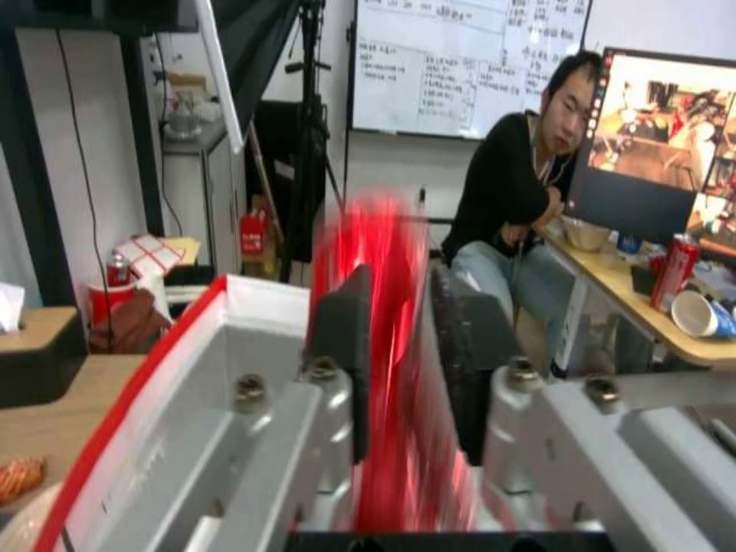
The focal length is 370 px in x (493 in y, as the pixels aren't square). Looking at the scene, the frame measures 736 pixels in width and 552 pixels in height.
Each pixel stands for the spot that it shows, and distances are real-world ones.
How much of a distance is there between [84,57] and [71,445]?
0.766m

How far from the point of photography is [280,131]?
246.2 centimetres

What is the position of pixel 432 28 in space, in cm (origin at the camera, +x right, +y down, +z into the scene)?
(37.7, -108.9, 217.2)

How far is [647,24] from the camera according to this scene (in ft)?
7.800

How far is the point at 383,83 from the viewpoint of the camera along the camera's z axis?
224.7cm

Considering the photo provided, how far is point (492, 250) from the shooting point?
1.611m

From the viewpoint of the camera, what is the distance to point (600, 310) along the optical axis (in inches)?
46.49

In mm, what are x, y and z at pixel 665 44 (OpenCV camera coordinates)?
(2010, -1174, 2479)

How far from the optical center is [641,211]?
3.370 ft

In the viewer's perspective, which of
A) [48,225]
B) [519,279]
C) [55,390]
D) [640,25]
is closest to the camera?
[55,390]

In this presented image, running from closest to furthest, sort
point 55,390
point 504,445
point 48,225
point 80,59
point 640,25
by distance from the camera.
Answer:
point 504,445 → point 55,390 → point 48,225 → point 80,59 → point 640,25

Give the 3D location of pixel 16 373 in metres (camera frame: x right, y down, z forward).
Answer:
(-0.519, 0.109, 0.542)

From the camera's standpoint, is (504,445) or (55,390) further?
(55,390)

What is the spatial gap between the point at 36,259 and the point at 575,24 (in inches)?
107.51

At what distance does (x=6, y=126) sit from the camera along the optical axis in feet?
2.109

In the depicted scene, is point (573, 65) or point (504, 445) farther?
point (573, 65)

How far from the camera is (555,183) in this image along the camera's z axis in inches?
56.66

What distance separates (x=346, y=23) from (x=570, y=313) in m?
1.747

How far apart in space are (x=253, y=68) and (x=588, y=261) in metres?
1.121

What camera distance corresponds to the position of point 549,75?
239.1 cm

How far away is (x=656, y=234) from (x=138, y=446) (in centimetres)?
124.4

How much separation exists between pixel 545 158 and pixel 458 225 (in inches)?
16.62

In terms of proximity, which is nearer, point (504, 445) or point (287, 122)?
point (504, 445)
